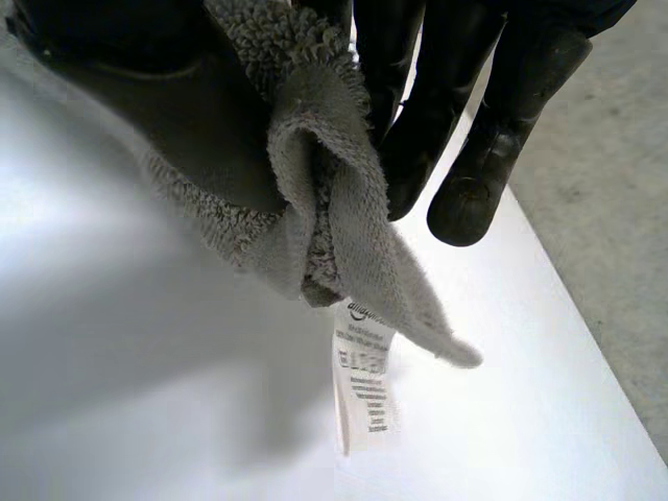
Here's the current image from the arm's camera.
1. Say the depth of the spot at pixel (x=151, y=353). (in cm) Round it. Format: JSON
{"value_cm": 18}
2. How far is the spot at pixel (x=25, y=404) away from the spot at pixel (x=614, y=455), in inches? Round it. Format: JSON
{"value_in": 23}
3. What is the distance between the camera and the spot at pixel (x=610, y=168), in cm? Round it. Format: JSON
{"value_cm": 57}
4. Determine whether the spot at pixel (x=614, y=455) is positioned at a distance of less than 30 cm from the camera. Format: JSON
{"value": false}
